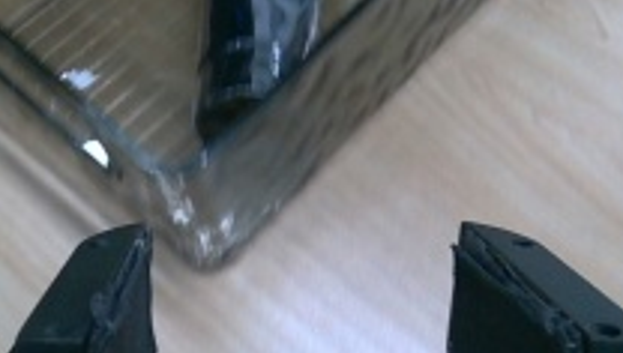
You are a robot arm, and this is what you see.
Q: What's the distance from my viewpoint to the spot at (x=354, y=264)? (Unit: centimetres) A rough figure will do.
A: The spot at (x=354, y=264) is at a depth of 23 centimetres.
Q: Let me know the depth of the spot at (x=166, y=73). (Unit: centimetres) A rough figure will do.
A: From the viewpoint of this photo, the spot at (x=166, y=73) is 27 centimetres away.
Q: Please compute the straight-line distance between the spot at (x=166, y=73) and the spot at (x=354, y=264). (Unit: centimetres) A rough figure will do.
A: The spot at (x=166, y=73) and the spot at (x=354, y=264) sit about 11 centimetres from each other.
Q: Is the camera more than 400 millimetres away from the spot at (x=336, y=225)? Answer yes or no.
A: No.
